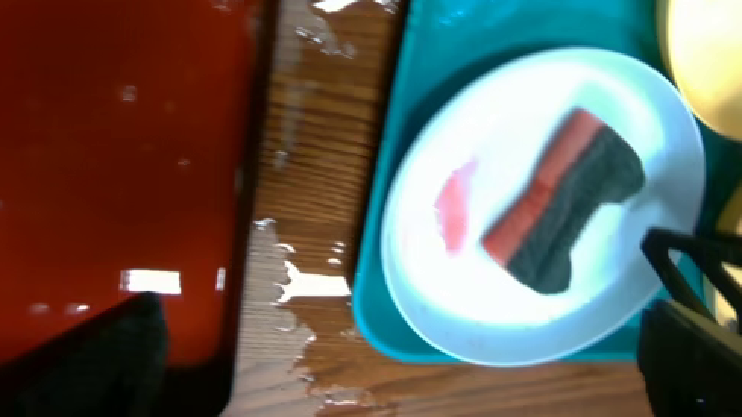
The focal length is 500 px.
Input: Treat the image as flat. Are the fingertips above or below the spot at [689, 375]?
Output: above
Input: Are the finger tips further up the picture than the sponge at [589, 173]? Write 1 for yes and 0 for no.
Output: 0
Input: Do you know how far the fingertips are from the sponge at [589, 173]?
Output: 7.1 inches
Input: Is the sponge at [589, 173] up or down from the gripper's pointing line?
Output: down
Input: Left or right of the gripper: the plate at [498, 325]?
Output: right
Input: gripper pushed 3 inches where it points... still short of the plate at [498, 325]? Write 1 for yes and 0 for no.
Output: 1
